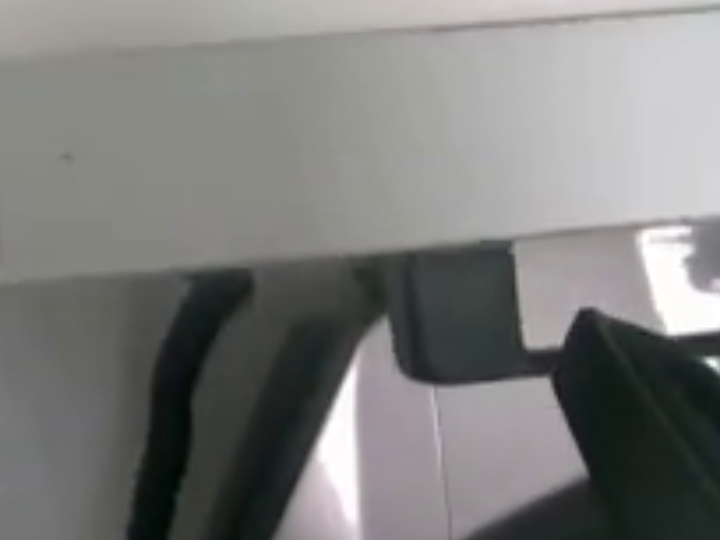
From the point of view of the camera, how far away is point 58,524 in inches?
23.31

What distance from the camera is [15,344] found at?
23.30 inches

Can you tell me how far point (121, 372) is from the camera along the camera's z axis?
60.6 cm

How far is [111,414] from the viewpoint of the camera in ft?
1.977
